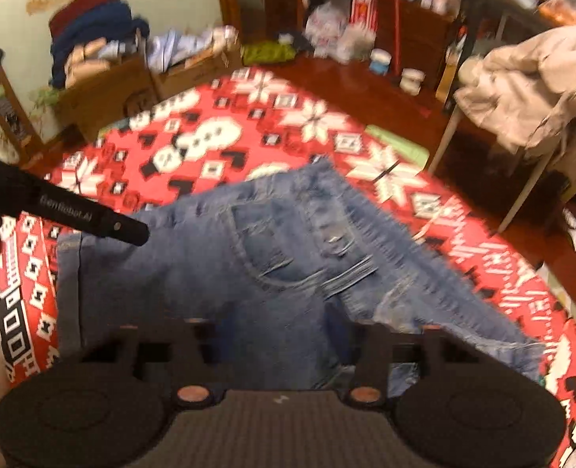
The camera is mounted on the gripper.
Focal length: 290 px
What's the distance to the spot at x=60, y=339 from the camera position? About 20.6 centimeters from the camera.
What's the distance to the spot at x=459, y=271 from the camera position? About 25.7 centimeters from the camera.
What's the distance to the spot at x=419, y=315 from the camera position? About 22.9 centimeters from the camera.
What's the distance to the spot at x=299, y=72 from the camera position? About 139.7 centimeters from the camera.
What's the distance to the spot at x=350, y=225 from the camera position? About 28.1 centimeters from the camera.
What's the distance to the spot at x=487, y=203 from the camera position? About 91.2 centimeters from the camera.
